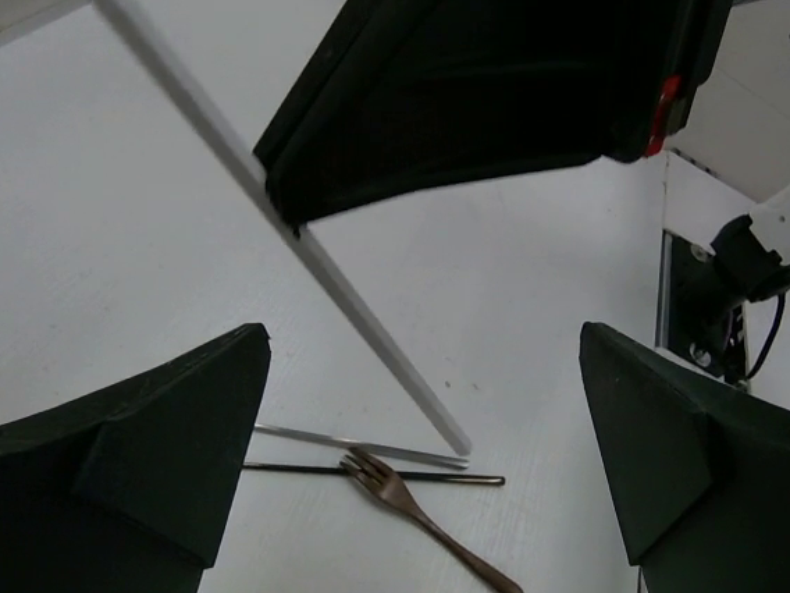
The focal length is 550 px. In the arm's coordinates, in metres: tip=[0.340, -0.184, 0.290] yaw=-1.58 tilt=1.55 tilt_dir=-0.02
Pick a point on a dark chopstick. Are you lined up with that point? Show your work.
Dark chopstick: at (466, 479)
Spot straight below the gripper: (278, 541)
Offset right in the image: about 0.136 m
Offset up in the image: about 0.055 m
Image right, in the arm's axes = (cos(yaw), sin(yaw)) = (cos(-1.58), sin(-1.58)) = (-0.009, -1.000)
Image up, in the arm's axes = (-sin(yaw), cos(yaw)) = (1.000, -0.009)
Move = offset right * image right + offset up * image up = 0.136 * (-0.009, -1.000) + 0.055 * (1.000, -0.009) = (0.054, -0.136) m
New position = tip + move = (0.340, -0.184) + (0.054, -0.136) = (0.394, -0.320) m
Distance to move = sqrt(0.054^2 + (-0.136)^2) = 0.146 m
Lined up (within 0.02 m)? 0.146 >= 0.02, so no
